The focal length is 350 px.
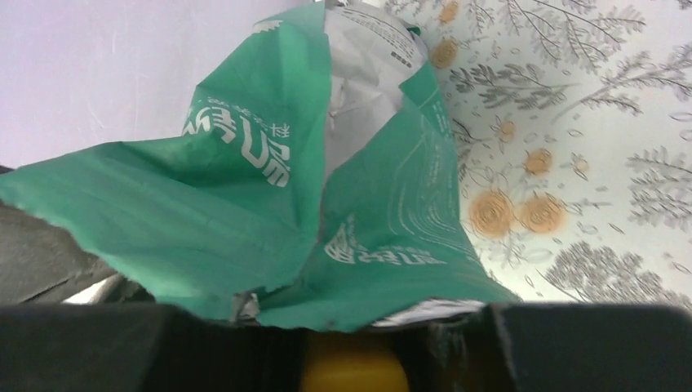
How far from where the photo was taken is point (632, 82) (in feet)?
0.720

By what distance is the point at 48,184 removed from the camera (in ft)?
0.256

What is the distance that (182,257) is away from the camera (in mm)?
73

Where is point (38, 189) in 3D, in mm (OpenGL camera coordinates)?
(-69, 2, -77)

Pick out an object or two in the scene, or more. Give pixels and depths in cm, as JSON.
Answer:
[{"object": "yellow scoop", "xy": [356, 374], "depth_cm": 6.5}]

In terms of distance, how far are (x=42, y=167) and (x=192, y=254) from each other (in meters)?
0.043

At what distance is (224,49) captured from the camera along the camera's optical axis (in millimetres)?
567

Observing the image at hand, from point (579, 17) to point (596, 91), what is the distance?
5.6 cm

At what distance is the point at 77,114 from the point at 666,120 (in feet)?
2.086

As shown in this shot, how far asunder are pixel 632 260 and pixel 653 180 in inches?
1.97

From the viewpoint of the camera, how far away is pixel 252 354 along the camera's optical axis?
5.1cm

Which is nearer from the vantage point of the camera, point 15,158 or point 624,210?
point 624,210

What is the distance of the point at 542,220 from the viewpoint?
0.259 meters

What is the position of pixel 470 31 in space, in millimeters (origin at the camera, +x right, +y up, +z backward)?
(109, 152, -316)

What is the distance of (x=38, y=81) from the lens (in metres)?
0.454

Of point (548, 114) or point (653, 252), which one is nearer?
point (653, 252)

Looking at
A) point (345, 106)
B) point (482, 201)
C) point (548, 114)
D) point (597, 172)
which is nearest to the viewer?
point (345, 106)

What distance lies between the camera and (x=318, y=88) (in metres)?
0.118
